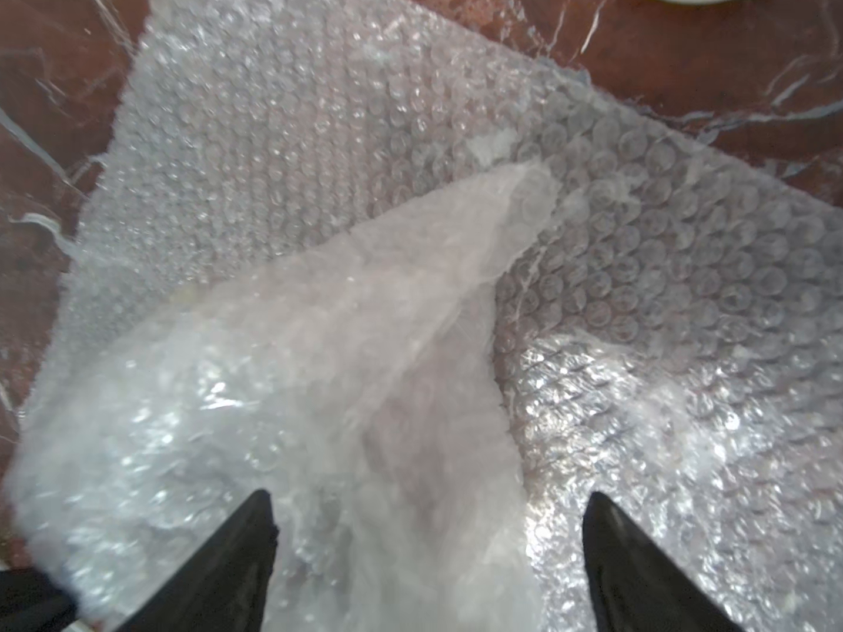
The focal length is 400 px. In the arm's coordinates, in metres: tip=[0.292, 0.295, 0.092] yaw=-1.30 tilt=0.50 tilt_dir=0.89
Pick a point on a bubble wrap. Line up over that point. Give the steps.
Bubble wrap: pixel (749, 363)
Going straight down, the gripper lands at: (482, 396)
Offset right in the picture ≈ 0.097 m
Offset up in the picture ≈ 0.021 m
Picture right, in the arm's axes = (cos(yaw), sin(yaw)) = (cos(-1.30), sin(-1.30)) = (0.267, -0.964)
Picture up, in the arm's axes = (-sin(yaw), cos(yaw)) = (0.964, 0.267)
Move = offset right × picture right + offset up × picture up = 0.097 × (0.267, -0.964) + 0.021 × (0.964, 0.267) = (0.046, -0.088) m
New position = tip + move = (0.292, 0.295) + (0.046, -0.088) = (0.338, 0.207) m
Distance to move = √(0.046² + (-0.088)²) = 0.099 m
Already lined up (within 0.02 m)? 0.099 ≥ 0.02, so no
